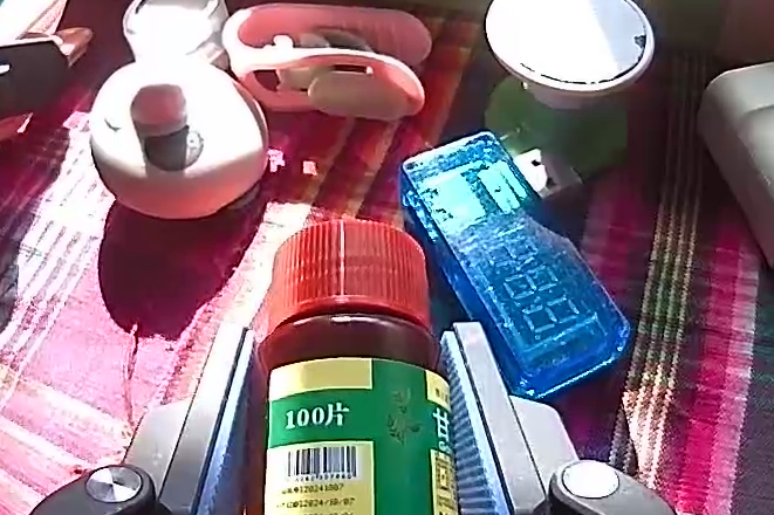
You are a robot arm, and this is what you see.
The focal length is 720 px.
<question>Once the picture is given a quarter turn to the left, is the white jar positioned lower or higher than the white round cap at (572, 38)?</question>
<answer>lower</answer>
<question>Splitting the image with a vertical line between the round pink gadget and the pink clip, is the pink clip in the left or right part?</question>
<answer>right</answer>
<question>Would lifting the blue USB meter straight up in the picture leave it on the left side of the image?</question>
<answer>no</answer>
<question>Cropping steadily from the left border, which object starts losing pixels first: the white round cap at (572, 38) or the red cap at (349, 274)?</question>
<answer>the red cap</answer>
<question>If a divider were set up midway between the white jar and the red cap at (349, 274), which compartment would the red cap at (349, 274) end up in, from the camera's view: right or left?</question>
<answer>right</answer>
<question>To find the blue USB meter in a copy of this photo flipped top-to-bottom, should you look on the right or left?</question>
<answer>right</answer>
